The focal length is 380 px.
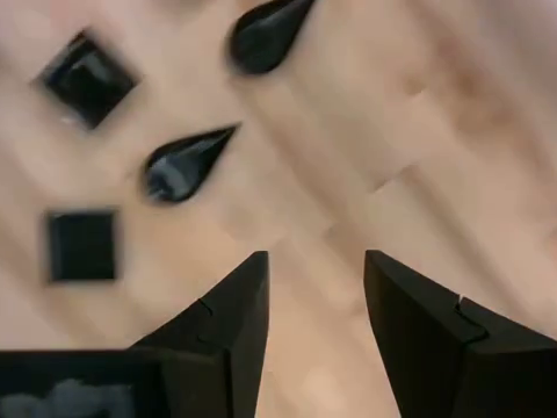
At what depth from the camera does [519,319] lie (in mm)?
332

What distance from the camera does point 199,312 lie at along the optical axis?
7.0 centimetres

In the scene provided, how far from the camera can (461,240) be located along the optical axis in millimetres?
329

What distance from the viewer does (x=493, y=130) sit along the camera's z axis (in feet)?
1.060

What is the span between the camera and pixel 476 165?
1.067 feet

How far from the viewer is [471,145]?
1.064ft

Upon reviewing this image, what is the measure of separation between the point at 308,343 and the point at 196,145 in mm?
196

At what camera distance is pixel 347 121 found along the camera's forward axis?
12.75 inches

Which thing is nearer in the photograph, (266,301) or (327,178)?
(266,301)

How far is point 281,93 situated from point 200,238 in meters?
0.143

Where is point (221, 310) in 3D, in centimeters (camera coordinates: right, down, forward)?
(-1.1, 1.9, 7.1)

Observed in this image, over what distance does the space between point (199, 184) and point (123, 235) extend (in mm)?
81

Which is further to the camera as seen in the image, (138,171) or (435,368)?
(138,171)

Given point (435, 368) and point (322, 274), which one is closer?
point (435, 368)

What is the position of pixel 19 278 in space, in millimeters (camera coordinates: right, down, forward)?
(-226, 60, 334)

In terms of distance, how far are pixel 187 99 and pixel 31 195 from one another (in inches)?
6.20

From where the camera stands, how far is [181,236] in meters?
0.331

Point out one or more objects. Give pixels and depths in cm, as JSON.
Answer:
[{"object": "teardrop", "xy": [189, 161], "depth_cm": 31.6}, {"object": "square", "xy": [82, 245], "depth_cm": 32.6}]
